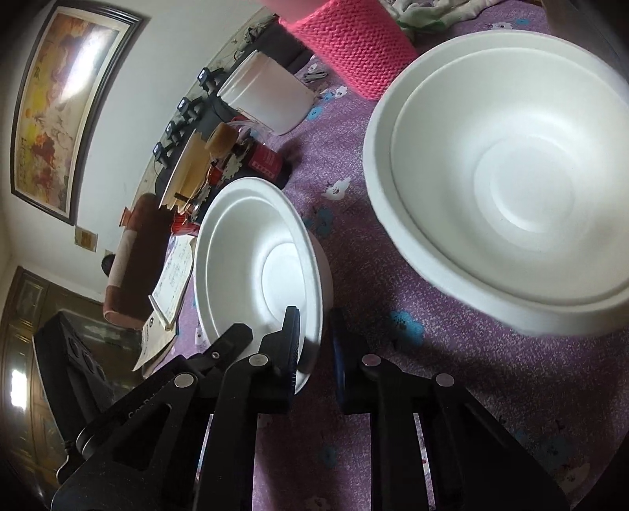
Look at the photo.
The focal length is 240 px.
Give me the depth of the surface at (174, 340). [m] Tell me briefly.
Maybe 0.339 metres.

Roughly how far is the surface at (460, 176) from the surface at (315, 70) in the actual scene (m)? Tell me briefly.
Roughly 0.323 metres in a straight line.

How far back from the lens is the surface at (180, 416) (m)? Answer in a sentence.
The camera is 0.050 metres from the surface at (180, 416).

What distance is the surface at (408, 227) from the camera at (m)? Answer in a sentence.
The depth is 0.073 metres.

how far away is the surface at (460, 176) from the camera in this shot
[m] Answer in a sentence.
The camera is 0.106 metres from the surface at (460, 176).

